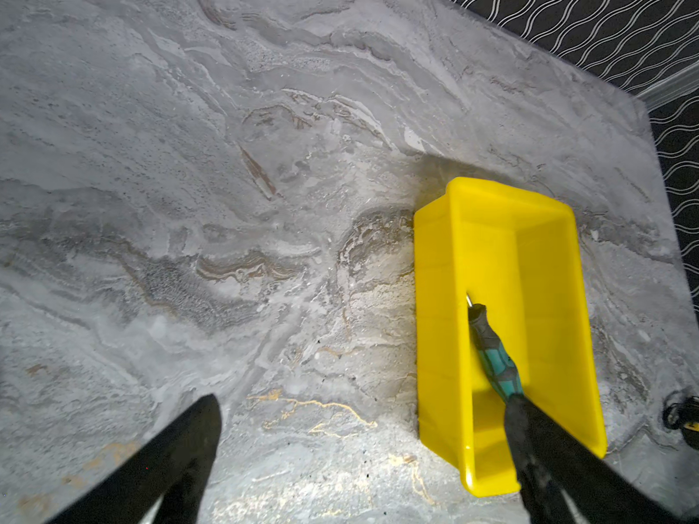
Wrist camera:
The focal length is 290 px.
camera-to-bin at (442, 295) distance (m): 0.263
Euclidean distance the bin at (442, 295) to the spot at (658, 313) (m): 0.519
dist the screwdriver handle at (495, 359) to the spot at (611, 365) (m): 0.271
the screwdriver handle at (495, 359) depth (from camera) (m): 0.304
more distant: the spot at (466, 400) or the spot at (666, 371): spot at (666, 371)
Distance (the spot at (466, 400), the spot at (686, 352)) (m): 0.593
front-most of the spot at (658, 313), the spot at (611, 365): spot at (611, 365)
